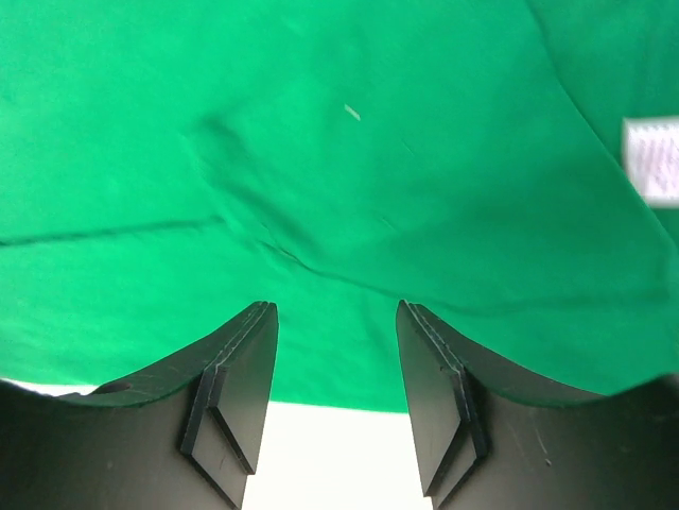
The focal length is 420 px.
Q: How far does the TCP still need to travel forward to reach the level of the green hem @ column 340, row 159? Answer in meters. Answer in a sentence.
A: The remaining forward travel before the fingers are even with the green hem @ column 340, row 159 is 0.086 m.
Q: In the photo, does the white neck label @ column 649, row 159 appear to the left of the hand? Yes or no?
A: no
Q: Sideways move to line up with the green hem @ column 340, row 159, please. Answer in meters. Answer in a sentence.
A: The lateral offset of the green hem @ column 340, row 159 from the gripper fingertips is 0.004 m right.
